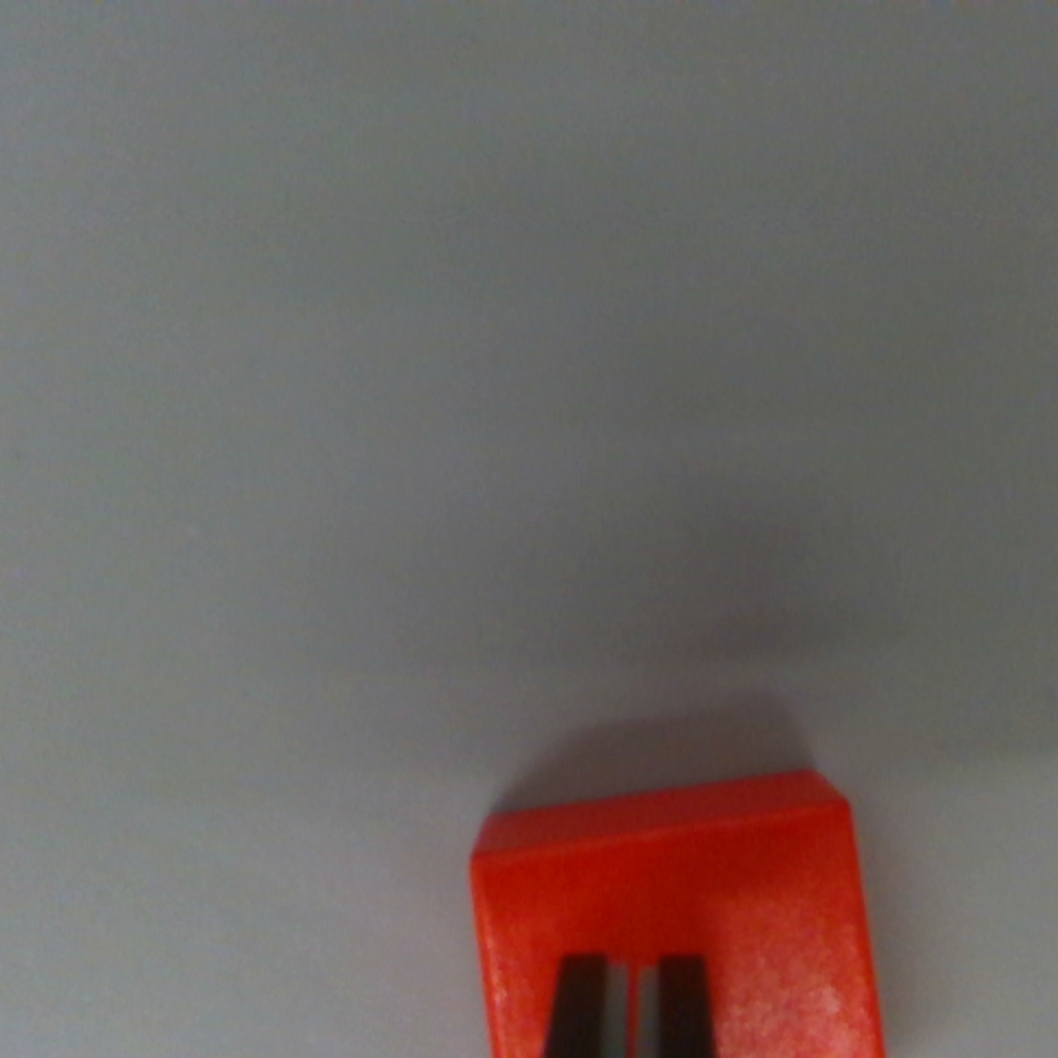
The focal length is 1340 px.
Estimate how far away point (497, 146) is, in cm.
17.1
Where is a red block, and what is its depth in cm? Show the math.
Pixel: (728, 871)
Edges: (483, 962), (863, 911)
Size in the image = sqrt((863 - 483)**2 + (962 - 911)**2) = 383 px
Actual size ~ 4.4 cm
Distance = focal length * actual size / size in the image = 1340 * 4.4 / 383 = 15.4 cm
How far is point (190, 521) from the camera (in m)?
0.170
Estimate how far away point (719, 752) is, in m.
0.175
